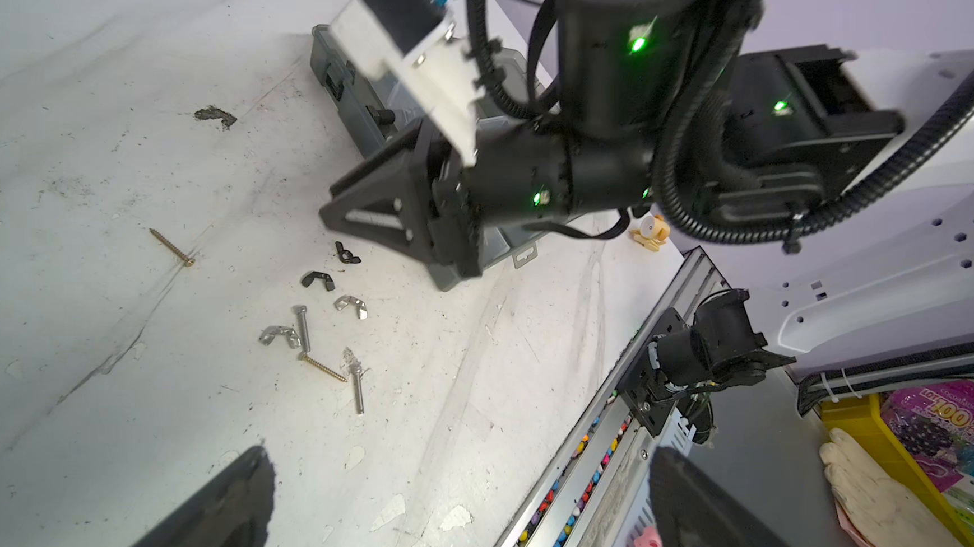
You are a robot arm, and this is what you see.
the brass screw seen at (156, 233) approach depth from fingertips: 20 centimetres
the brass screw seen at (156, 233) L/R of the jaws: left
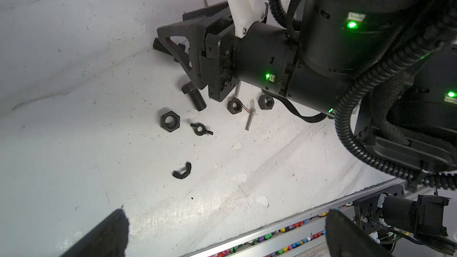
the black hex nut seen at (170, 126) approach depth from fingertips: 17 centimetres
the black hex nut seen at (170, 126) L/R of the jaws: left
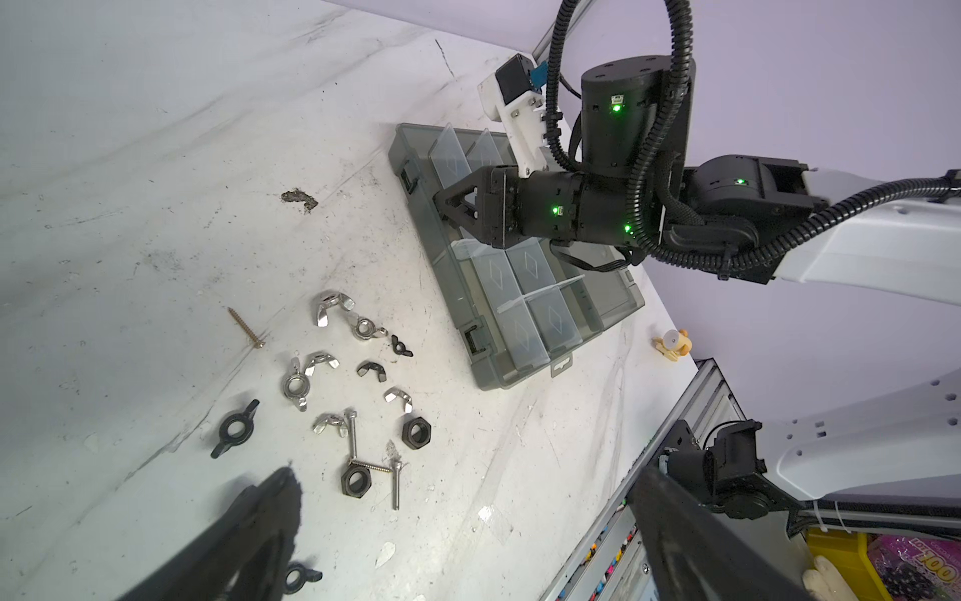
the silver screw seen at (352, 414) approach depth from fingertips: 16 centimetres
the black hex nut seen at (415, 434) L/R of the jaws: left
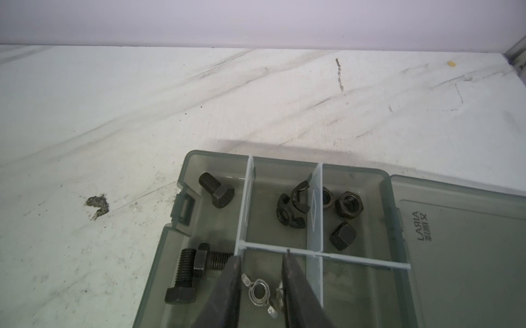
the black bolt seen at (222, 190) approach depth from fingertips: 9 centimetres
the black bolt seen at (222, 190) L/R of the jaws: left
